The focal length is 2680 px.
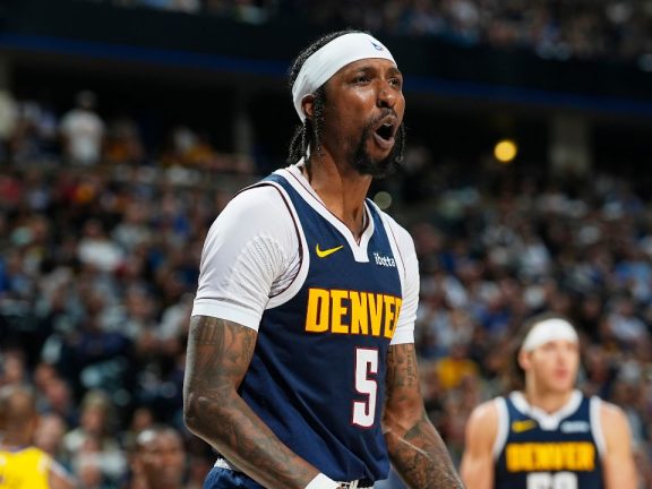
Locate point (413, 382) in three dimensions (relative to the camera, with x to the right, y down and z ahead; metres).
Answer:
(0.27, 0.42, 8.27)

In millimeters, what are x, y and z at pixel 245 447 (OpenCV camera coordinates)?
(-208, 522, 6902)

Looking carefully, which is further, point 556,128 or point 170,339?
point 556,128

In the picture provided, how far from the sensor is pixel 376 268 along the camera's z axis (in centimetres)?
767

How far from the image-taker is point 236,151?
4962cm

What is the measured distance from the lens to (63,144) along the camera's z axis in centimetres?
3856

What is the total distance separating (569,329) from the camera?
14.6 meters

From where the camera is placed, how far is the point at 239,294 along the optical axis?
7117mm

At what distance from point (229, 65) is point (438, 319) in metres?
14.7

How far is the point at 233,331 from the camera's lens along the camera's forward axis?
7.10 meters

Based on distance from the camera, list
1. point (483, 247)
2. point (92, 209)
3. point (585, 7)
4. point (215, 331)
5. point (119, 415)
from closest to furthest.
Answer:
point (215, 331) < point (119, 415) < point (92, 209) < point (483, 247) < point (585, 7)

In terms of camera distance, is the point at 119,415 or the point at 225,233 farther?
the point at 119,415

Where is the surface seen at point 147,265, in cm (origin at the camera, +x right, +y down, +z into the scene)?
(-202, 24, 3044)

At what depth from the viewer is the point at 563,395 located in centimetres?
1477

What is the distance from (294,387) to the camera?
7.26 metres

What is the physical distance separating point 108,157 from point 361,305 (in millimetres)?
32323

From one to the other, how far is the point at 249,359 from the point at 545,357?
7.55 metres

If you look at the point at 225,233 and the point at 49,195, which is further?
the point at 49,195

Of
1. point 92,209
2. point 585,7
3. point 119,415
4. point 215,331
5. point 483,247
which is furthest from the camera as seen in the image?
point 585,7

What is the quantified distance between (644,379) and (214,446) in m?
27.6

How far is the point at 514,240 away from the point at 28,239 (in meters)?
12.9

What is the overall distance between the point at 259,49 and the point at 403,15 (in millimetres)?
3169

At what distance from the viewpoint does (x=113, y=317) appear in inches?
1095
